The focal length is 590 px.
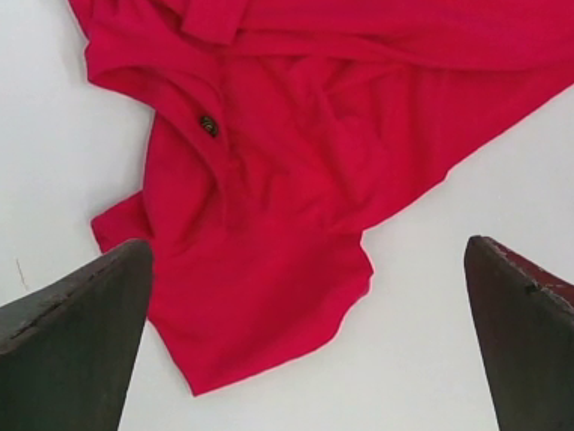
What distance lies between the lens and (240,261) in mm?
460

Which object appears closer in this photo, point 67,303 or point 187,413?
point 67,303

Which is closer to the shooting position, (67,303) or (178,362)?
(67,303)

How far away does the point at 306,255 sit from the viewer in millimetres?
466

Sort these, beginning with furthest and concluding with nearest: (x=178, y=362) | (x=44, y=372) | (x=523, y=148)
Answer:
(x=523, y=148), (x=178, y=362), (x=44, y=372)

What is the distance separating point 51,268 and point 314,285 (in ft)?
0.662

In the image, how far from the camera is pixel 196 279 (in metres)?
0.455

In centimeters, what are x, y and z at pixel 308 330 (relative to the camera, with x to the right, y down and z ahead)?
(1.6, 8.6, 44.7)

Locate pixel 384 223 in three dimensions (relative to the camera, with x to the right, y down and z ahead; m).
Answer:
(0.080, 0.006, 0.480)

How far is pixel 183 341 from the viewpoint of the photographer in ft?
1.494

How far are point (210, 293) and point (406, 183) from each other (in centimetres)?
17.8

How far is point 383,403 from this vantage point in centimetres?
46.8

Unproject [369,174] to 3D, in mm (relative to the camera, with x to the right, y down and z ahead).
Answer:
(67, -34, 469)

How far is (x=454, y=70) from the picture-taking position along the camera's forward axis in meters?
0.482

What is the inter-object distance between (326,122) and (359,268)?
0.386 feet

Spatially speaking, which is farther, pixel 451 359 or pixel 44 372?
pixel 451 359

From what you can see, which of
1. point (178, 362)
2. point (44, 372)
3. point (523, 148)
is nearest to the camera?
point (44, 372)

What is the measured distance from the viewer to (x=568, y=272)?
48.6 cm

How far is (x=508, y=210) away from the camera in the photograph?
487mm

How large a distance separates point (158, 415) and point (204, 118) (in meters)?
0.228

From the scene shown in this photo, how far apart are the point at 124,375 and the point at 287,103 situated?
1.204 ft

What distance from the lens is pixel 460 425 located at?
47.0cm

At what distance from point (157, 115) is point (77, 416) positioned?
384 millimetres
